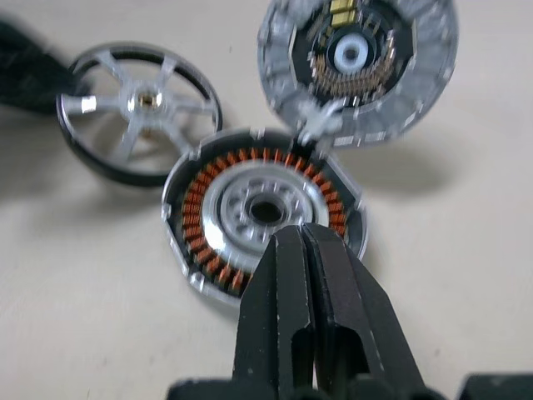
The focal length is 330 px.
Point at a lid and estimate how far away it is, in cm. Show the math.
Location: (358, 59)
Endpoints: (260, 73), (451, 73)
Apparent size = 451 - 260 = 191 px
Actual size ≈ 9.2 cm
Depth = focal length · actual size / apparent size = 330 · 9.2 / 191 = 15.9 cm
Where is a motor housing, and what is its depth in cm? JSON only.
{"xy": [266, 208], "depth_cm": 15.8}
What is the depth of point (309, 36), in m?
0.164
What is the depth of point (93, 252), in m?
0.156
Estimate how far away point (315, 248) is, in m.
0.081
